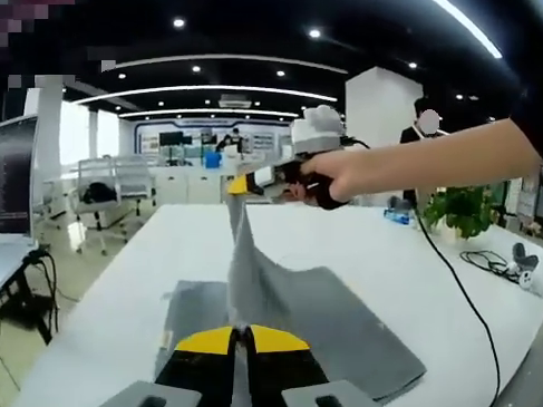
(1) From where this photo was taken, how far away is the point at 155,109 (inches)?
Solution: 202.4 inches
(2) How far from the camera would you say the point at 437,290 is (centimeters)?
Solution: 45.8 centimeters
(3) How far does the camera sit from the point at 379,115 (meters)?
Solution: 3.272 meters
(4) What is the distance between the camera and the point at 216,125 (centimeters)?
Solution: 545.5 centimeters
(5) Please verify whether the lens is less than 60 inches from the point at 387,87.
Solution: No
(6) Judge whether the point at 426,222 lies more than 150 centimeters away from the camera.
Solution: No
